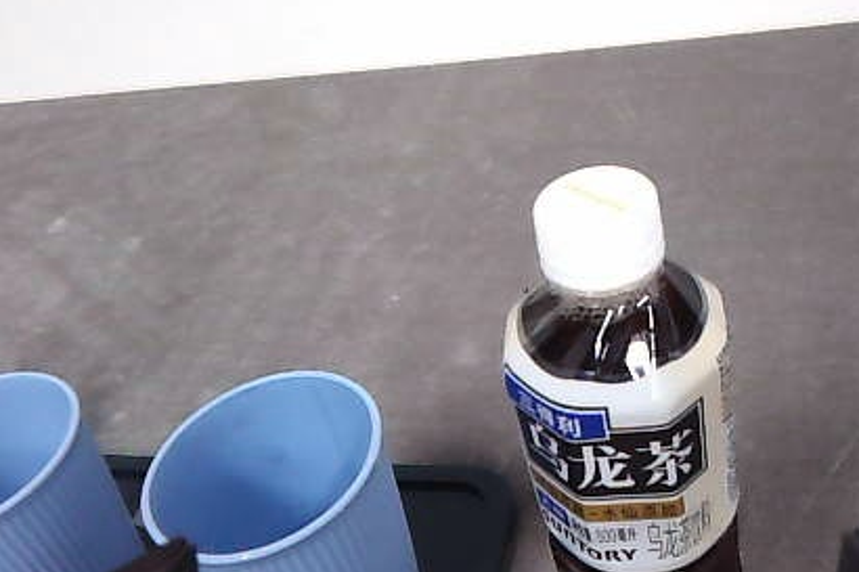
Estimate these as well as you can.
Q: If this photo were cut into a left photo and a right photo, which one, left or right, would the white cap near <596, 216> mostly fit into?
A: Right
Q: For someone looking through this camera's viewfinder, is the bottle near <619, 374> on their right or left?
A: Right
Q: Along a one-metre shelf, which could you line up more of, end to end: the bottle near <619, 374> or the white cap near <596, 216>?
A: The white cap
